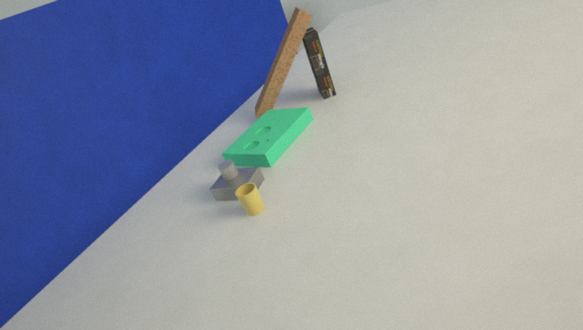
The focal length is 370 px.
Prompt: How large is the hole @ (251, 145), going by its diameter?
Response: 33 mm

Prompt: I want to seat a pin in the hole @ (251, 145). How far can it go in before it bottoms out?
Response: 4 mm

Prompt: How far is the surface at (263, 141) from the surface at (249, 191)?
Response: 158 mm

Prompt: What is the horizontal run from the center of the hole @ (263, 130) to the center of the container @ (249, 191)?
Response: 220 mm

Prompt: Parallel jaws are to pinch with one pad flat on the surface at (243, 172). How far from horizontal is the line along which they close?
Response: 90°

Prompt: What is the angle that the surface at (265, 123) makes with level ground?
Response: 1°

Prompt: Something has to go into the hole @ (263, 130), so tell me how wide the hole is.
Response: 35 mm

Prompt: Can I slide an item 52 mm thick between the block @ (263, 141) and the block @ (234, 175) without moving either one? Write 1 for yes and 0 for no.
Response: 0

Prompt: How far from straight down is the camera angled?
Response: 60°

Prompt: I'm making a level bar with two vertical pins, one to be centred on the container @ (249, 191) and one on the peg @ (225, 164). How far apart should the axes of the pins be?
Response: 94 mm

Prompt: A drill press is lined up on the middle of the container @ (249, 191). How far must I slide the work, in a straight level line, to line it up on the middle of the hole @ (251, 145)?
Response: 169 mm

